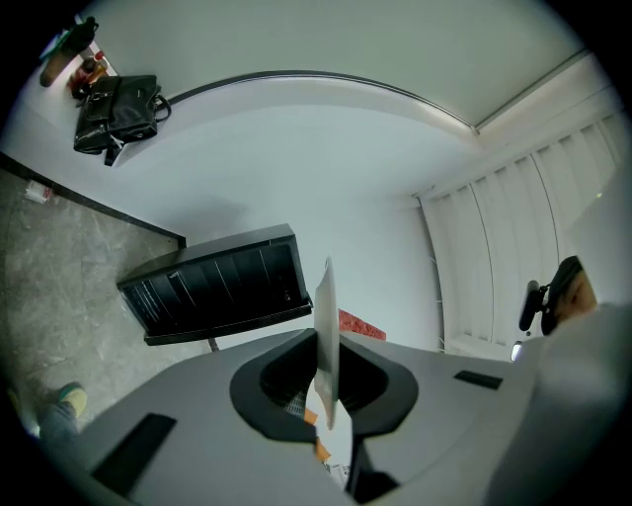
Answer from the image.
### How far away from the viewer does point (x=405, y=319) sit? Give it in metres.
~1.55 m

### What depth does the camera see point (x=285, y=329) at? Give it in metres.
~1.31 m

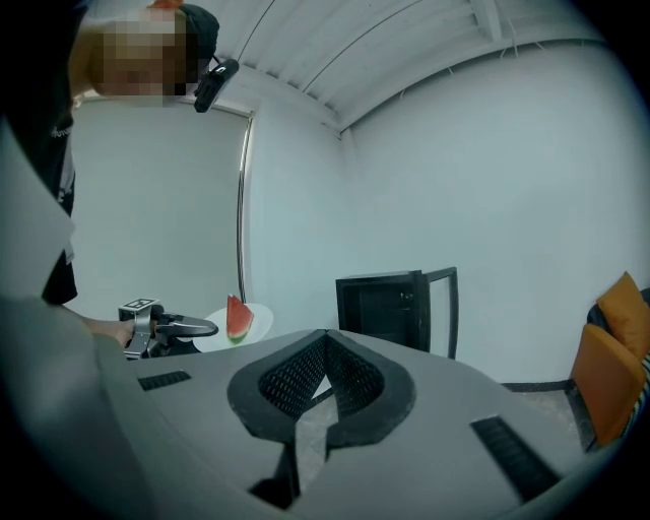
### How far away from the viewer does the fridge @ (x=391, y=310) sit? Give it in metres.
~0.76 m

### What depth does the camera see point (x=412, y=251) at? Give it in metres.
~1.15 m

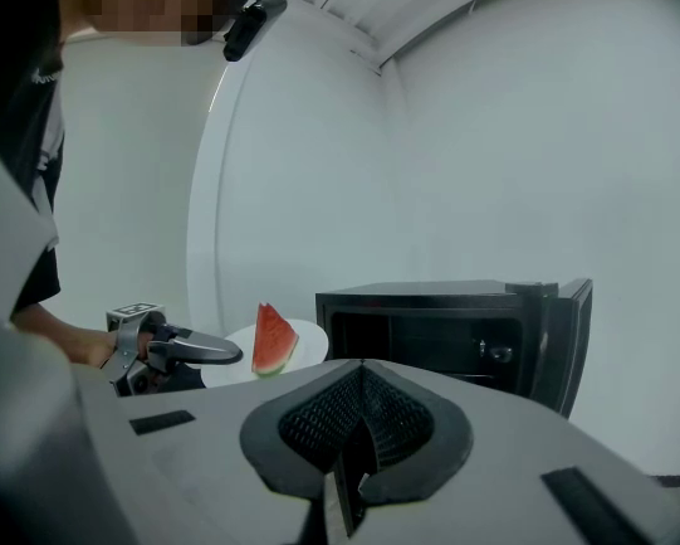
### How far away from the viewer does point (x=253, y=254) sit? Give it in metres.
~0.69 m

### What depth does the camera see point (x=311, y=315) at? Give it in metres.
~0.79 m

